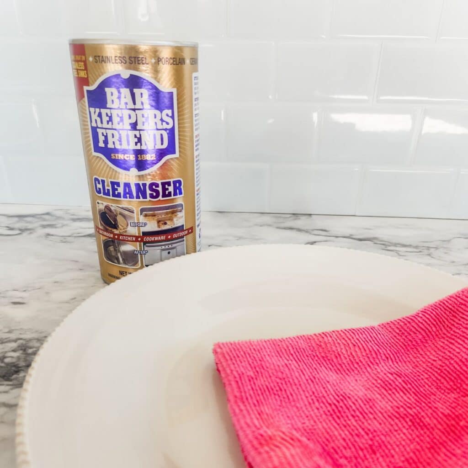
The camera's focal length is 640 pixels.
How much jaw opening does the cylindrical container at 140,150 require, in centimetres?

7.1 centimetres

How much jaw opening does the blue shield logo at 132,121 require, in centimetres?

5.8 centimetres

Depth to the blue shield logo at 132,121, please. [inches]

15.2 inches

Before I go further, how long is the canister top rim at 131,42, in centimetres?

7.4 centimetres

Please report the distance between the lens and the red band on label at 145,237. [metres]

0.421 metres

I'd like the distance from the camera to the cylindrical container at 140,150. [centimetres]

39.4 centimetres

